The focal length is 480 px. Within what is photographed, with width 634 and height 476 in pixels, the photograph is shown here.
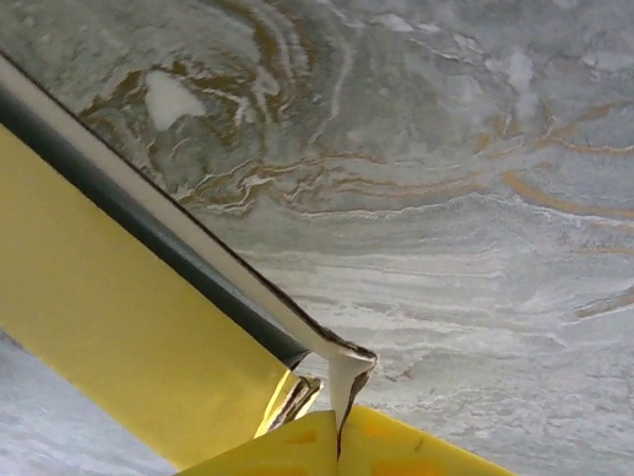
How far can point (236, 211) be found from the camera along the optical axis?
17.0 cm

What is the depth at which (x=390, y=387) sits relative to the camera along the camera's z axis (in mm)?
187

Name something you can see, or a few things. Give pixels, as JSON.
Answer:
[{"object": "box", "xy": [74, 277]}]

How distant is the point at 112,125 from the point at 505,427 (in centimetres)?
18.1

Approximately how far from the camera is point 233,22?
5.31 inches

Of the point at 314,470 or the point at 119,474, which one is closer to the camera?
the point at 314,470

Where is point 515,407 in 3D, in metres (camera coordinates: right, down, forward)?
(0.072, 0.061, 0.168)

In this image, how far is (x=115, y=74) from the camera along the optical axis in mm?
159

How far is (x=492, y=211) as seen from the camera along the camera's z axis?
13.4cm

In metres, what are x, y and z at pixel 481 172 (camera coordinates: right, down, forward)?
(0.045, -0.018, 0.130)

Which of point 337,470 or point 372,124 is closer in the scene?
point 337,470

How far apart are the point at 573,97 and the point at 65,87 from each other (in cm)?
16.0

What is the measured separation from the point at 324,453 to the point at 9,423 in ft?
1.282

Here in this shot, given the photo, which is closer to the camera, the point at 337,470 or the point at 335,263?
the point at 337,470

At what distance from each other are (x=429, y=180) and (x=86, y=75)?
11.9 cm

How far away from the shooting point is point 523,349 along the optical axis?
154 millimetres

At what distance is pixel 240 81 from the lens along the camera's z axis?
0.143 metres

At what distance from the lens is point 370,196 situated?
147mm
